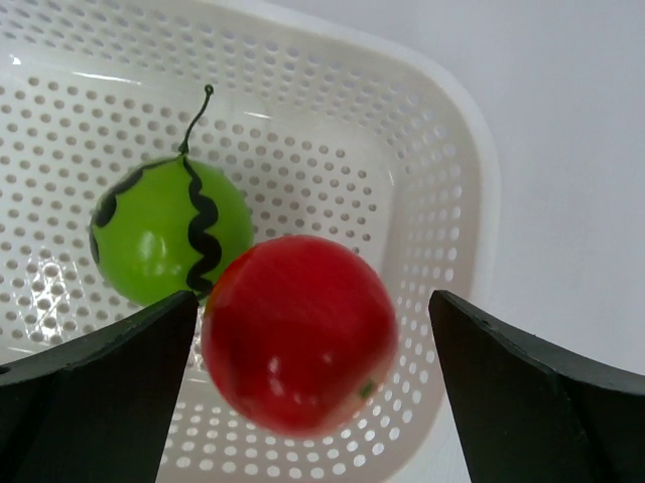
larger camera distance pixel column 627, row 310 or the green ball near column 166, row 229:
Pixel column 627, row 310.
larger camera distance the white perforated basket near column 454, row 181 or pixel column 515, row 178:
Pixel column 515, row 178.
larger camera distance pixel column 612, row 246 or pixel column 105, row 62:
Pixel column 612, row 246.
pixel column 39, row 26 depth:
8.8 inches.
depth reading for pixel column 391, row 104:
9.1 inches.
